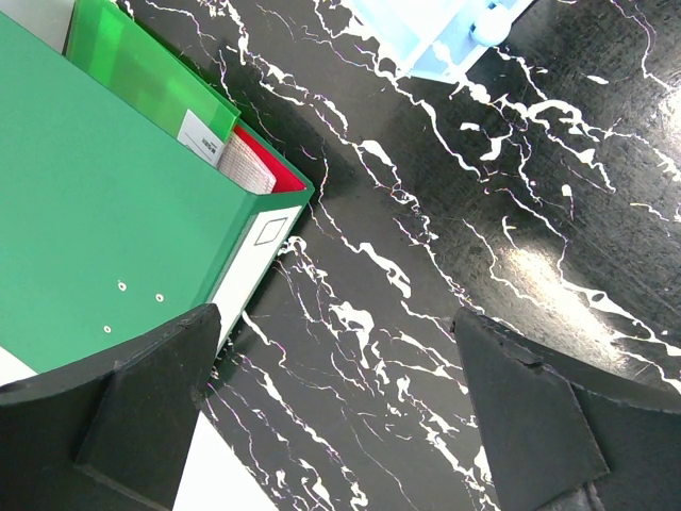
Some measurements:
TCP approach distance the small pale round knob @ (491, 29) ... 13.1 centimetres
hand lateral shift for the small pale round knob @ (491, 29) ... right by 7.3 centimetres
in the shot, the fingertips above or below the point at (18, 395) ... above
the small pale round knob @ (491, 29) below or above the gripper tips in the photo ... above
